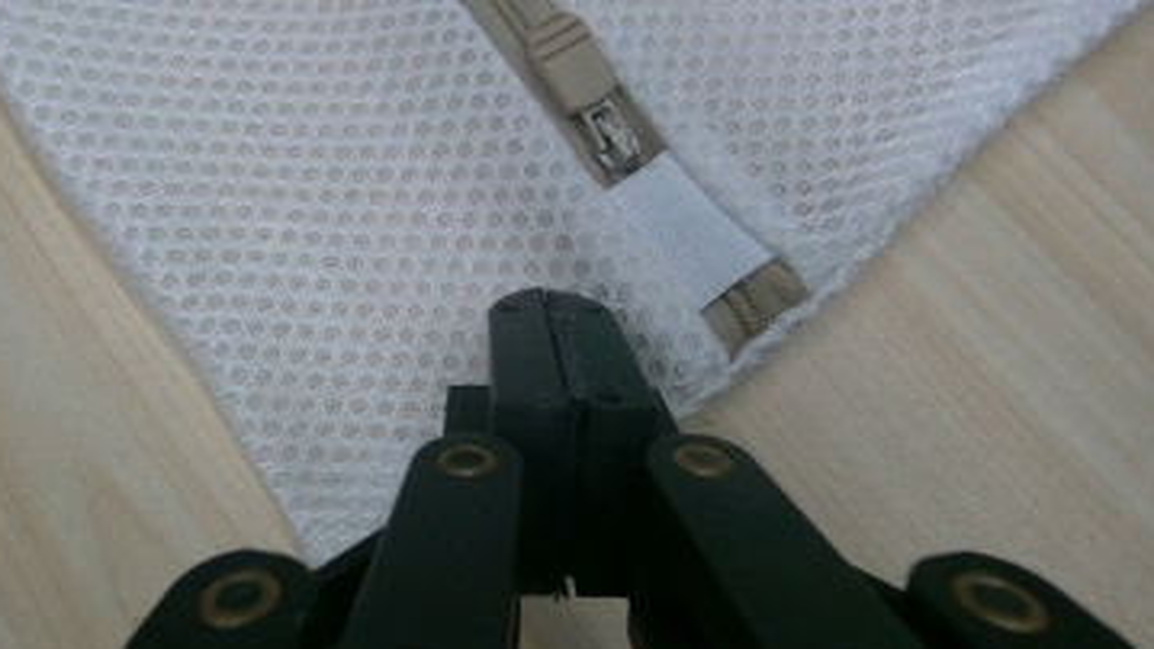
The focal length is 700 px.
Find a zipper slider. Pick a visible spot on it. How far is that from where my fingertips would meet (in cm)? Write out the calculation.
Where the fingertips would meet: at (539, 348), depth ≈ 11.2 cm
Zipper slider: at (573, 69), depth ≈ 12.0 cm
Forward = object depth - fingertip depth = 12.0 - 11.2 = 0.8 cm
Right of the fingertips ≈ 0.7 cm
Down from the fingertips ≈ -4.8 cm
Distance = sqrt(forward^2 + right^2 + down^2) = sqrt(0.8^2 + 0.7^2 + (-4.8)^2) = 4.9 cm
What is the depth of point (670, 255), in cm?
11.1
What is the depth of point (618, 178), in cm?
11.5
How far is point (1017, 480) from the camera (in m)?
0.106
